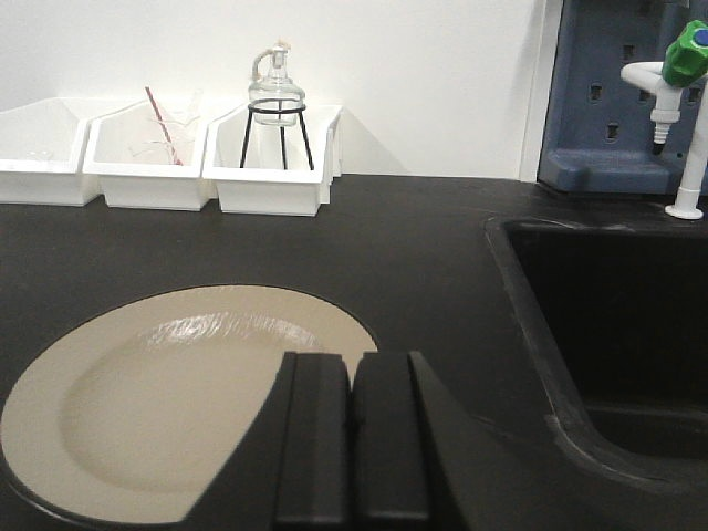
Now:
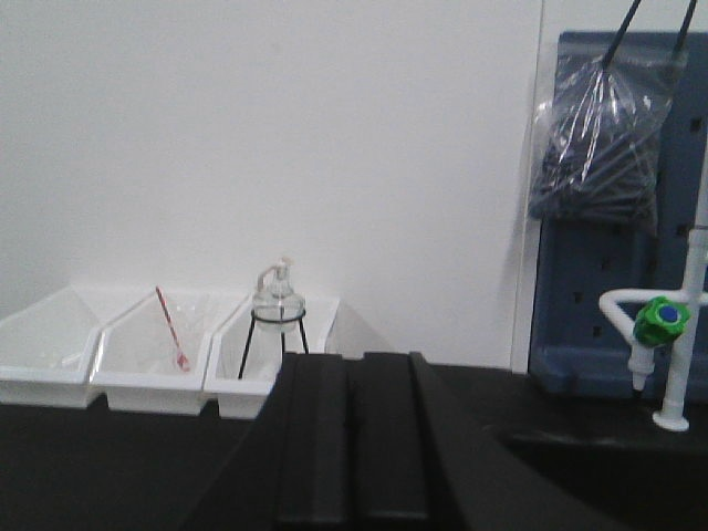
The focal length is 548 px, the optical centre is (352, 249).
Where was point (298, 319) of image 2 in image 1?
[297, 111]
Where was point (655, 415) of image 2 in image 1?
[667, 208]
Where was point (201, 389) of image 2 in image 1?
[200, 177]
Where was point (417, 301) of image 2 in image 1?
[424, 107]
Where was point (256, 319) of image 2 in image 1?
[253, 111]
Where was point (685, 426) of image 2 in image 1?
[699, 215]
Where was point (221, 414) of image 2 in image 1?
[223, 208]
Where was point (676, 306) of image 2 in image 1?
out of view
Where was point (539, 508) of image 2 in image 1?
on the gripper
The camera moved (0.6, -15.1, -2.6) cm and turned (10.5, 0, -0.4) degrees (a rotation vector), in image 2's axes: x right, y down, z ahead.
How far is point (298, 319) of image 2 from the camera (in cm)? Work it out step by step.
Match in image 1: (297, 111)
Lens distortion: small
With the camera's turn undone = (297, 111) rotated by (-10.5, 0, 0.4) degrees = (299, 214)
Parallax in y = 214 - 319 = -105 px
Pixels from centre = 214 - 249 = -35 px
Depth = (focal length · move down - pixels from centre · move ahead) / parallax = (548 · (-15.1) - (-35) · (-2.6)) / (-105) = (-8274.8 - 91) / (-105) = -8365.8 / (-105) = 79.7 cm
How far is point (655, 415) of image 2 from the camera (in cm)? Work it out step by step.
Match in image 1: (667, 208)
Lens distortion: small
With the camera's turn undone = (667, 208) rotated by (-10.5, 0, 0.4) degrees = (668, 311)
Parallax in y = 311 - 415 = -104 px
Pixels from centre = 311 - 249 = 62 px
Depth = (focal length · move down - pixels from centre · move ahead) / parallax = (548 · (-15.1) - 62 · (-2.6)) / (-104) = (-8274.8 - (-161.2)) / (-104) = -8113.6 / (-104) = 78.0 cm
